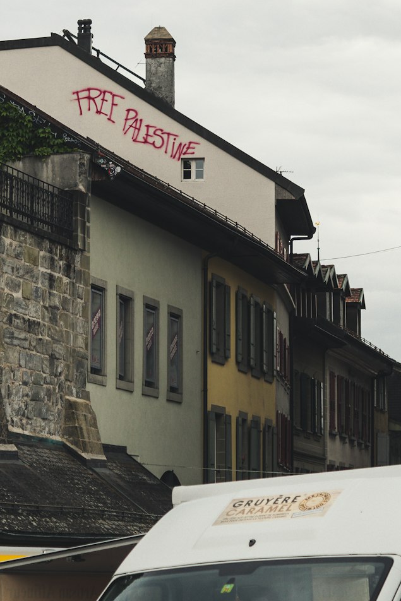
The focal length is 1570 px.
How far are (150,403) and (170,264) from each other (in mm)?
3452

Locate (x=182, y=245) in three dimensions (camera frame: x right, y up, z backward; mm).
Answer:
(-401, 1208, -34348)

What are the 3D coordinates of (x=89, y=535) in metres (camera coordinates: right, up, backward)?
(-1.51, -3.20, -21.62)

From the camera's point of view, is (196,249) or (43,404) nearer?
(43,404)

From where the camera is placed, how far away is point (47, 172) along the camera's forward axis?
2771 centimetres

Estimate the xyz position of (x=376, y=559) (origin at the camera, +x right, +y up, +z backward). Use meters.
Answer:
(0.86, -1.27, -7.74)

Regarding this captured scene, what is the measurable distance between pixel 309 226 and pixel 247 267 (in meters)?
9.06

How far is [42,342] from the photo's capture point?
25.6 m

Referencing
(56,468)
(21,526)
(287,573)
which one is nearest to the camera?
(287,573)

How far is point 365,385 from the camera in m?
66.2

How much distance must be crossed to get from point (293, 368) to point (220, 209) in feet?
33.1

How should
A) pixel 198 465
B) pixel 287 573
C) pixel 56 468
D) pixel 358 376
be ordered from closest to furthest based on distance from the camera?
pixel 287 573
pixel 56 468
pixel 198 465
pixel 358 376

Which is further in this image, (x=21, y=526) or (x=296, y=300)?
(x=296, y=300)

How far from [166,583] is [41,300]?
17471 mm

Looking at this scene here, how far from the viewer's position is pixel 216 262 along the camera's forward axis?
121ft

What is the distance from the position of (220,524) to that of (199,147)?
109ft

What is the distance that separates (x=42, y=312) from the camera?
84.1 feet

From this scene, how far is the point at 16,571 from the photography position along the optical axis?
46.4 ft

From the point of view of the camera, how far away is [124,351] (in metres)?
30.3

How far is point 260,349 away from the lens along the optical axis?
4134 cm

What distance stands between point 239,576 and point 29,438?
55.2 feet

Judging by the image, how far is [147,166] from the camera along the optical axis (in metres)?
40.4

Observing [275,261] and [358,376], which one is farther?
[358,376]
